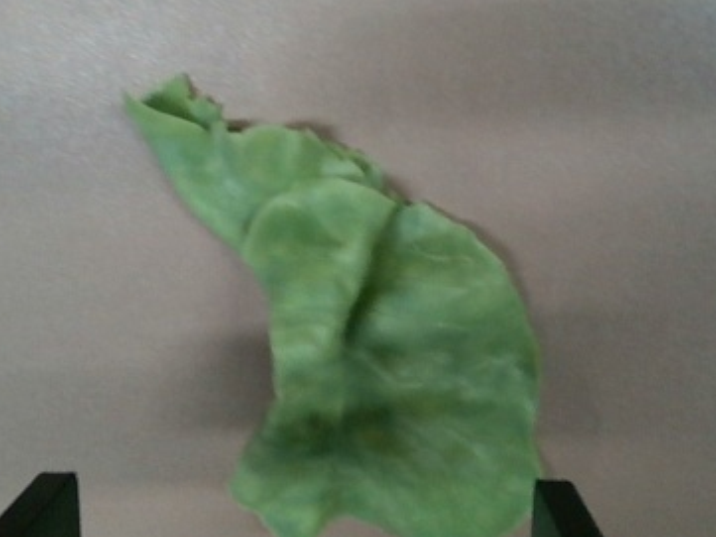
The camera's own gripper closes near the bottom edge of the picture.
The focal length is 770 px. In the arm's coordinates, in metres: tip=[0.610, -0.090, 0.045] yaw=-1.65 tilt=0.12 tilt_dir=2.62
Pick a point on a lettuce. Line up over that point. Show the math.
Lettuce: at (379, 359)
Going straight down, the gripper lands at: (319, 452)
Offset right in the picture ≈ 0.015 m
Offset up in the picture ≈ 0.020 m
Picture right, in the arm's axes = (cos(yaw), sin(yaw)) = (cos(-1.65), sin(-1.65)) = (-0.079, -0.997)
Picture up, in the arm's axes = (-sin(yaw), cos(yaw)) = (0.997, -0.079)
Move = offset right × picture right + offset up × picture up = 0.015 × (-0.079, -0.997) + 0.020 × (0.997, -0.079) = (0.019, -0.017) m
New position = tip + move = (0.610, -0.090) + (0.019, -0.017) = (0.629, -0.107) m
Distance to move = √(0.019² + (-0.017)²) = 0.025 m
Lined up already (within 0.02 m)? 0.025 ≥ 0.02, so no
